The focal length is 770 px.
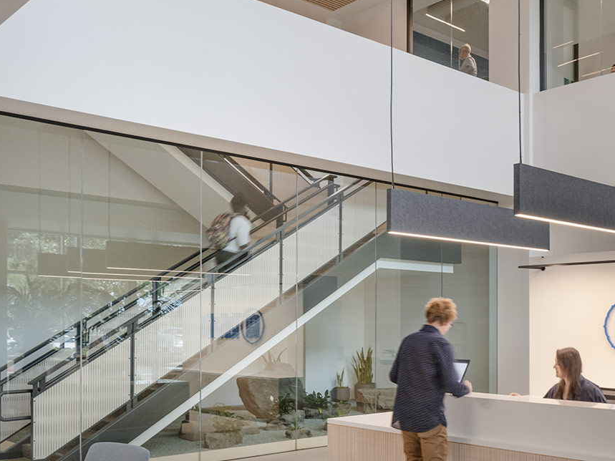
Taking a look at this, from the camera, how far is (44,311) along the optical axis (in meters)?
7.30

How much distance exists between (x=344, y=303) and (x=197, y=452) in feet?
8.65

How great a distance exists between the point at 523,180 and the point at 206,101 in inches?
150

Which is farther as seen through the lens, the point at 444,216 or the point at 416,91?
the point at 416,91

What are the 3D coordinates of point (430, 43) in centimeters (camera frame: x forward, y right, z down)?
(1261, 206, -310)

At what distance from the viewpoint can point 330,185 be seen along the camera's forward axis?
31.5 ft

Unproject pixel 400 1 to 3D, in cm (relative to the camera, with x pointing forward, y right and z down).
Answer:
(1347, 166, -404)

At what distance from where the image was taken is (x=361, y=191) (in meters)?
9.97

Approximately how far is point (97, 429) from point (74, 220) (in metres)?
2.02

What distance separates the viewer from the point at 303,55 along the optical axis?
28.1ft

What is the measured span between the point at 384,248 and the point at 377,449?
15.3 feet

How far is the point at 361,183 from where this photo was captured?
9947mm

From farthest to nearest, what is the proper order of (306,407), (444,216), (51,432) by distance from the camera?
(306,407) → (51,432) → (444,216)

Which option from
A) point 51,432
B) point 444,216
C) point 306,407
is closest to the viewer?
point 444,216

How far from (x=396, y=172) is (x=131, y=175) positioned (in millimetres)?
3366

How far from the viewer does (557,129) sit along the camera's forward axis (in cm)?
1084

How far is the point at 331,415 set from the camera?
952 cm

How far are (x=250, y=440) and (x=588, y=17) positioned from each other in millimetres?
7484

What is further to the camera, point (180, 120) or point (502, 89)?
point (502, 89)

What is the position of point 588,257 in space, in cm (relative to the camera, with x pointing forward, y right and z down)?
(845, 320, 31)

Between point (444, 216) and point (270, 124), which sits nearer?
point (444, 216)

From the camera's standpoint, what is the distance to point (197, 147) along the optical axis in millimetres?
8320

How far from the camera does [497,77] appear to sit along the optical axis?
1147 centimetres
